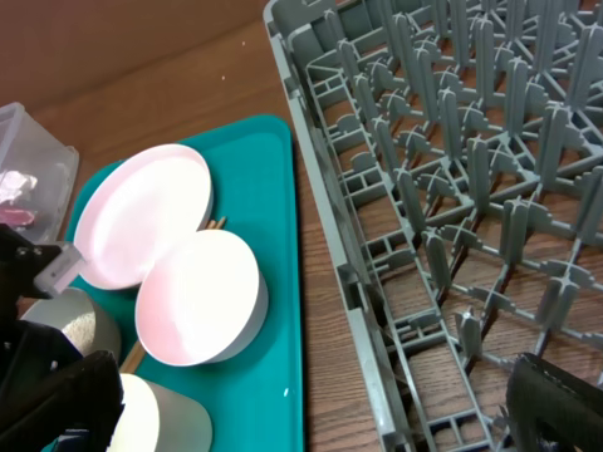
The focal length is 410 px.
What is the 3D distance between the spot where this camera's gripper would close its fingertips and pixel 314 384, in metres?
0.246

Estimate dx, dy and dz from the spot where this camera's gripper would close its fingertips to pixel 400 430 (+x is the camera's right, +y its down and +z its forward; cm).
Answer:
(4.8, 6.9, 11.1)

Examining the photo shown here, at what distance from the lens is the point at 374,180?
0.379 metres

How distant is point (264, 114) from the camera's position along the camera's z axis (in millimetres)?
469

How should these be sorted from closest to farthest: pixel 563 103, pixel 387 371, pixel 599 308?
1. pixel 387 371
2. pixel 599 308
3. pixel 563 103

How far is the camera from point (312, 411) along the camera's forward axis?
315 millimetres

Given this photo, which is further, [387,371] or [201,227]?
[201,227]

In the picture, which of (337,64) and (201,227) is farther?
(337,64)

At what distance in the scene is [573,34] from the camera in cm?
36.4

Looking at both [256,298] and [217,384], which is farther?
[217,384]

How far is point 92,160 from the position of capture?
23.49 inches

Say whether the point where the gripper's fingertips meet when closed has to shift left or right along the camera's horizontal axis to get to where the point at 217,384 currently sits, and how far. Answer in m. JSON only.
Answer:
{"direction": "left", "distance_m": 0.074}

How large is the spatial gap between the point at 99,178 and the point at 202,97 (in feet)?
0.576

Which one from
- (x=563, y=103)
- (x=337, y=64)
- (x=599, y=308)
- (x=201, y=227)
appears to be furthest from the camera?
(x=337, y=64)

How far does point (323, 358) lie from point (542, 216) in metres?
0.200

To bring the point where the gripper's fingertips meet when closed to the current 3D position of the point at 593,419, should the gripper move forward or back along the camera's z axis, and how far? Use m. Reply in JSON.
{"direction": "back", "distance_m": 0.029}

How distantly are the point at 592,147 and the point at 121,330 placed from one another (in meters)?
0.457

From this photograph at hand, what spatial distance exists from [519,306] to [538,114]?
172 mm

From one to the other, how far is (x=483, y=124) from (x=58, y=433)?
14.52 inches

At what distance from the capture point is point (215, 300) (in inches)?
14.94

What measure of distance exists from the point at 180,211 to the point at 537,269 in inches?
13.99

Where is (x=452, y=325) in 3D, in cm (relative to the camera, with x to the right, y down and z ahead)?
(11.2, 7.4, 29.7)

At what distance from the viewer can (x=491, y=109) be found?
376 mm

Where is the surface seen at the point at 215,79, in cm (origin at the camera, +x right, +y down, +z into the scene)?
(-12.1, -20.6, 57.4)

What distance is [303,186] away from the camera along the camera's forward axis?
1.382 ft

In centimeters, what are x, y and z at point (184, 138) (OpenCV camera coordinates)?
(-15.3, -11.4, 53.6)

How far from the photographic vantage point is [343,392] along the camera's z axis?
0.313 m
